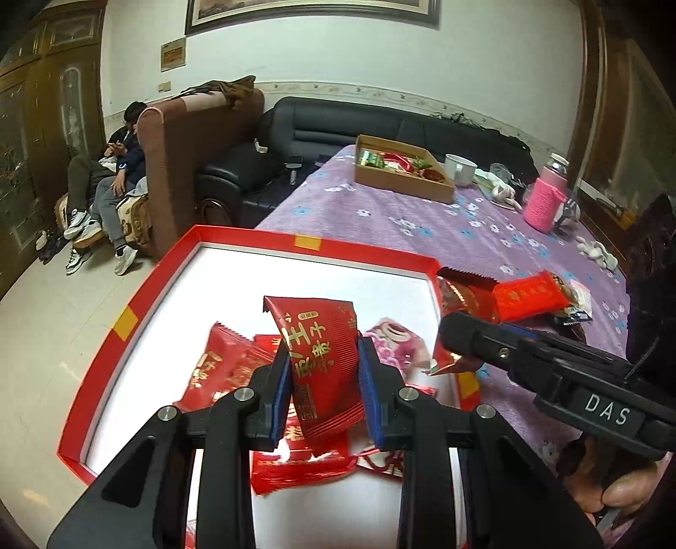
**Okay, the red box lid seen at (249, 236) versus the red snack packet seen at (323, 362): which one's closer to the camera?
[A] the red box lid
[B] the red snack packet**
[B] the red snack packet

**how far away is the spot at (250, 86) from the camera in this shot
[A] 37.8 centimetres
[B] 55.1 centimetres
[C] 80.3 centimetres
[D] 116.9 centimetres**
[D] 116.9 centimetres

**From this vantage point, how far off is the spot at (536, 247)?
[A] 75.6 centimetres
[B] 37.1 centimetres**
[B] 37.1 centimetres

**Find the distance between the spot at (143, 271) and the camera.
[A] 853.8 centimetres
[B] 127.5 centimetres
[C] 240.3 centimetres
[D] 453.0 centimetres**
[B] 127.5 centimetres

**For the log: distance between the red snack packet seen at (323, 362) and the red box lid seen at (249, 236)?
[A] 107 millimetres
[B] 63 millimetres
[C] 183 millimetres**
[C] 183 millimetres

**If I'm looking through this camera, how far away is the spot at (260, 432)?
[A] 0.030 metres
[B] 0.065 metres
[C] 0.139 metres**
[B] 0.065 metres

